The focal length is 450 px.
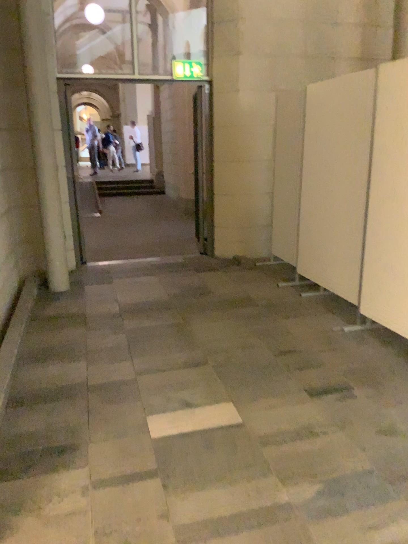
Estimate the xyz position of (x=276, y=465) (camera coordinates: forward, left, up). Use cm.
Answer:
(209, -34, -92)

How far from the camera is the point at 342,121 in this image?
3691 mm

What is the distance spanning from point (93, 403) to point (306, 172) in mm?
2902

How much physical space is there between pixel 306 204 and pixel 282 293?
35.4 inches

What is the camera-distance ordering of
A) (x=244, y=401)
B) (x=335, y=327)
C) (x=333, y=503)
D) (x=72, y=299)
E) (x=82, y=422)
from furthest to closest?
(x=72, y=299), (x=335, y=327), (x=244, y=401), (x=82, y=422), (x=333, y=503)

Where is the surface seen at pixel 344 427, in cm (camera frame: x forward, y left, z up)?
(236, -73, -84)

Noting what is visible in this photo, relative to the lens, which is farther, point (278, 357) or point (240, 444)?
point (278, 357)

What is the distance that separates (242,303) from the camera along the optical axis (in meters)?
4.19

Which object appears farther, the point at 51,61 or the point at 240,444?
the point at 51,61

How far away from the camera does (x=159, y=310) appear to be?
407 cm

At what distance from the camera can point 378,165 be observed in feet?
10.5

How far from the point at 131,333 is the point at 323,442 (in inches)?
71.2

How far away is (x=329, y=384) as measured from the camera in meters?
2.78

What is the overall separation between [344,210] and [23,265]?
3224mm

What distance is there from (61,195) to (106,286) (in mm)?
1030

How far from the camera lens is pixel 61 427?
7.92 feet

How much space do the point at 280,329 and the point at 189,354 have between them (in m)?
0.83

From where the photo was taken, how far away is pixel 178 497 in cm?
192

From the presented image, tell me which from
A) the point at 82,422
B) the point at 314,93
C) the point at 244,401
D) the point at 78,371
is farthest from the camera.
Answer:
the point at 314,93

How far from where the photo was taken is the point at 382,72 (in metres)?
3.05

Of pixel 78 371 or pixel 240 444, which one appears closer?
pixel 240 444

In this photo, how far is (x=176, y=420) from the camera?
245 centimetres

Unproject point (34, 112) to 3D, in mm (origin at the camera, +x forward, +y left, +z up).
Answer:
(4520, 1686, 1529)
